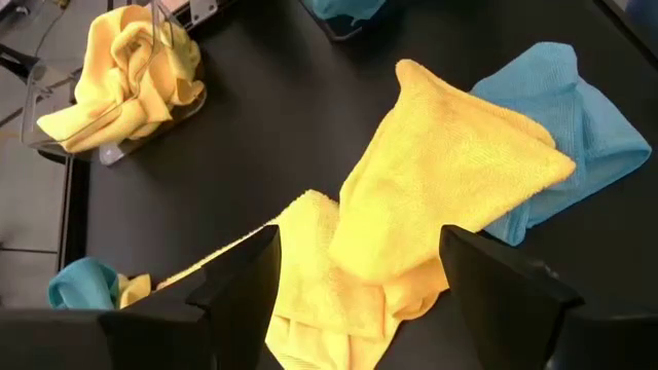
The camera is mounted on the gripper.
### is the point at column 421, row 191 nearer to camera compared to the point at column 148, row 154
yes

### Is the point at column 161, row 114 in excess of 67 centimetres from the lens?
no

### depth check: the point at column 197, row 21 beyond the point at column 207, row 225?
yes

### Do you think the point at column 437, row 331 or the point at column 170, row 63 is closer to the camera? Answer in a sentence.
The point at column 437, row 331 is nearer the lens.

